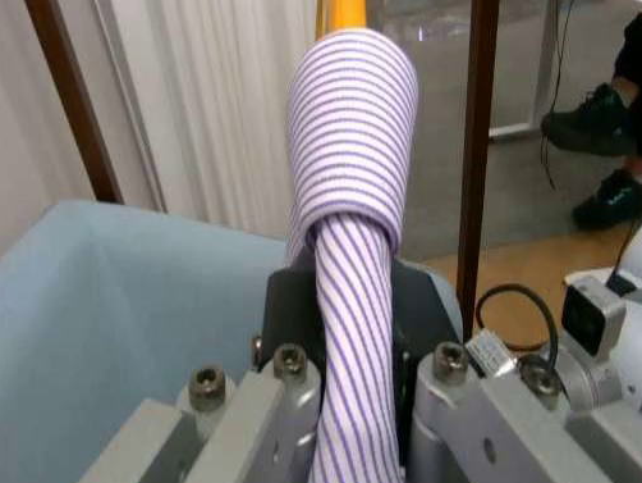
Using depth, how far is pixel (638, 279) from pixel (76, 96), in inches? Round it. 32 inches.
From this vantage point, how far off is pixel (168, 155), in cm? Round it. 109 centimeters.
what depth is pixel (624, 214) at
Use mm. 1590 millimeters.
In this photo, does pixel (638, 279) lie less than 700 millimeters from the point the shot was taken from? Yes.
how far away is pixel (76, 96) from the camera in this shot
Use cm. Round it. 66 centimeters.
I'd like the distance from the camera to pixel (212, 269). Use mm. 687 millimeters.
